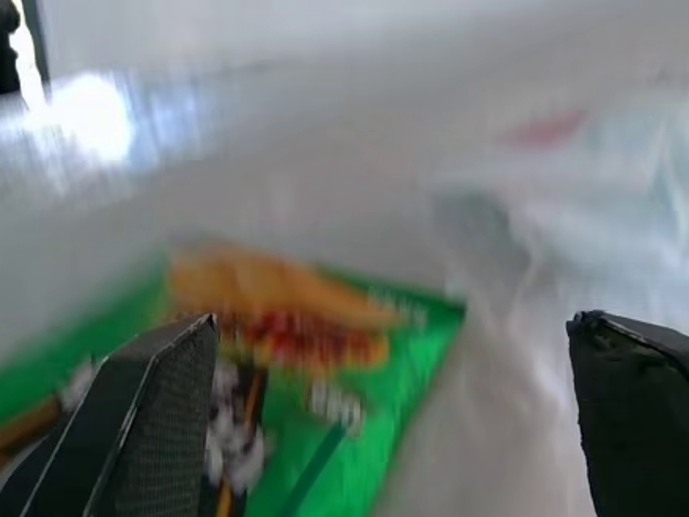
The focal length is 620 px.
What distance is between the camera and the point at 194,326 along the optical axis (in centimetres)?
9.4

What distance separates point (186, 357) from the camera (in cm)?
8.7

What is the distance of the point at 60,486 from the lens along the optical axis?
0.195ft

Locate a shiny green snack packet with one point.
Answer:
(265,381)

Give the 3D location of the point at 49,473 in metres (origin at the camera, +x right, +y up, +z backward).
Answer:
(-0.030, -0.022, -0.061)

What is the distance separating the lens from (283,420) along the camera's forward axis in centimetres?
15.3

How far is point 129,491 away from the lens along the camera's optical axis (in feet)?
0.21

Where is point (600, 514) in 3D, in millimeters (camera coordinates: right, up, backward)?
(37, -37, -88)

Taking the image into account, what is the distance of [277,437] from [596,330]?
84 millimetres

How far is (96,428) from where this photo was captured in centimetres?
6.5

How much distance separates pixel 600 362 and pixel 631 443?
0.01 meters

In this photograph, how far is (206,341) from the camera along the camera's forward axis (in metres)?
0.10

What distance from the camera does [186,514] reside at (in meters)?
0.08
